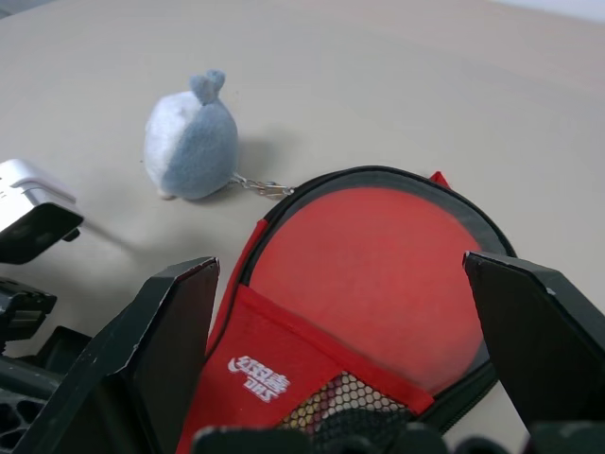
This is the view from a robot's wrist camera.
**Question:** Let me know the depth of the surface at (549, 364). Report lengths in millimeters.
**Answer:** 69 mm.

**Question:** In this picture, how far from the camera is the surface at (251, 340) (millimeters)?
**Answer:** The depth is 211 mm.

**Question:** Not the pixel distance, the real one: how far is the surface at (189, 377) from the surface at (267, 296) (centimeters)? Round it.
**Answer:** It comes to 15 cm.

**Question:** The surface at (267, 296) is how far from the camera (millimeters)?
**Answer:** About 228 mm from the camera.

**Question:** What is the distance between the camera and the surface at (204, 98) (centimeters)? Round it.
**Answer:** Roughly 26 cm.

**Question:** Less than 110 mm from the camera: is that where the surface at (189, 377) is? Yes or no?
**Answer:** yes

